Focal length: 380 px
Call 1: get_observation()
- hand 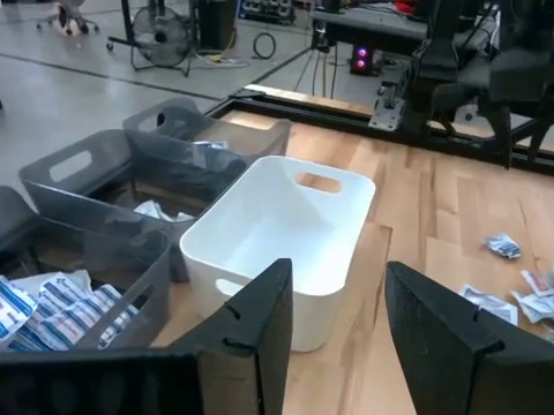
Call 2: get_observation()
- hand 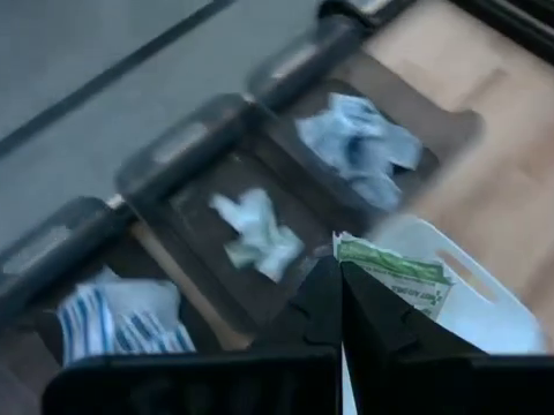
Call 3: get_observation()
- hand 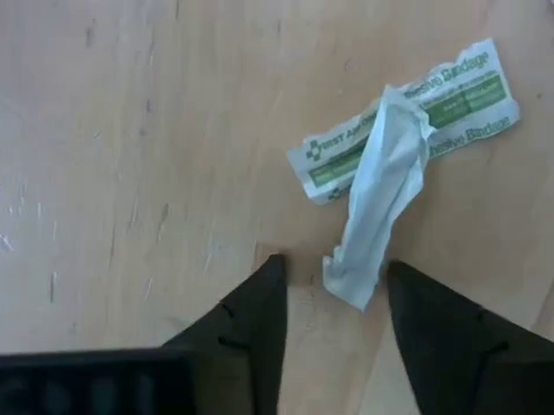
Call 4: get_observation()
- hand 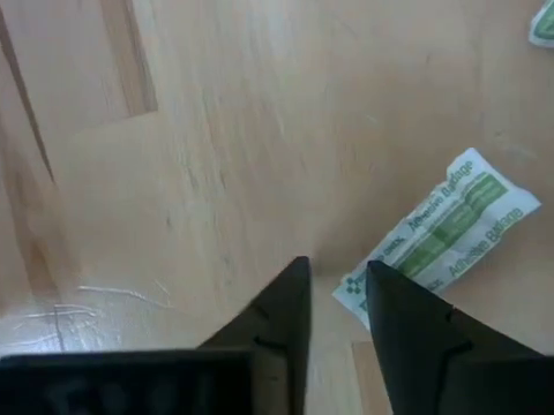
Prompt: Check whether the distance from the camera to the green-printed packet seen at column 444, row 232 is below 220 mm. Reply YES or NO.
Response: YES

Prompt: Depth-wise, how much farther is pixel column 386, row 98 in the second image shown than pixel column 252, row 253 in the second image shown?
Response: 65 mm

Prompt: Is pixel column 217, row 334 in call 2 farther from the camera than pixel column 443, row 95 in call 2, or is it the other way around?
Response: pixel column 443, row 95 in call 2

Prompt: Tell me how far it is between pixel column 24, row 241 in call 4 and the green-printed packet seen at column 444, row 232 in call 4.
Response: 138 mm

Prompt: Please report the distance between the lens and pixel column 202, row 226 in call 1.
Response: 336 mm

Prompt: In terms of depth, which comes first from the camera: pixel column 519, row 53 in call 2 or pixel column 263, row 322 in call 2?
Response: pixel column 263, row 322 in call 2

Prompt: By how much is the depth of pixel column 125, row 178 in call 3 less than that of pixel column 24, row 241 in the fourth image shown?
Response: 31 mm

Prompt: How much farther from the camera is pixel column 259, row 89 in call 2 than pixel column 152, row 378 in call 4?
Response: 324 mm

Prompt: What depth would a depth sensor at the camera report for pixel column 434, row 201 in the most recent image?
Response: 96 mm

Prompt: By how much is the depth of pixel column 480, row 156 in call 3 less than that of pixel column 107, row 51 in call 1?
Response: 4189 mm

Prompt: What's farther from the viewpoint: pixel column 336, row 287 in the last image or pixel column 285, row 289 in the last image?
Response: pixel column 336, row 287 in the last image

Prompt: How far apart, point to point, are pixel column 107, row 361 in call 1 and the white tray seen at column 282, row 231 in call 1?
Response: 415 mm

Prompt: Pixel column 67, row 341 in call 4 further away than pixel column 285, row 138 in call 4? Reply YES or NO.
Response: YES

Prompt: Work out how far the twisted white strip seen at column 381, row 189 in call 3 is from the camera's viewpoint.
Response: 94 mm

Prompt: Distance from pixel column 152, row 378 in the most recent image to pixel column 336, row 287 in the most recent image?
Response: 79 mm

